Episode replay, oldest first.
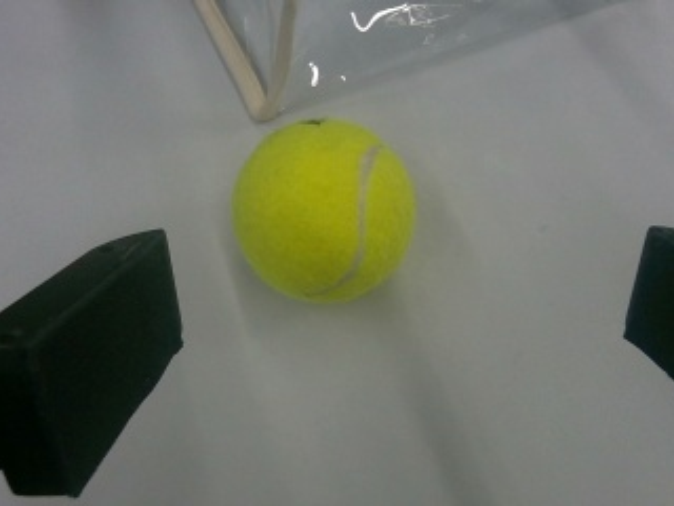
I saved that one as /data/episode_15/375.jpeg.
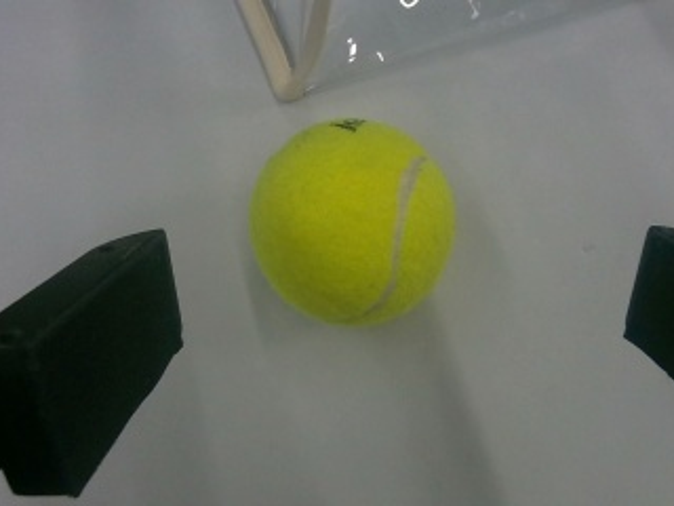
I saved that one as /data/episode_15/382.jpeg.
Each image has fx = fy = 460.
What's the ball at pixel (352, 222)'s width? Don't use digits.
Sixty-two millimetres
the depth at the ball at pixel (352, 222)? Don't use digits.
One hundred twenty-one millimetres
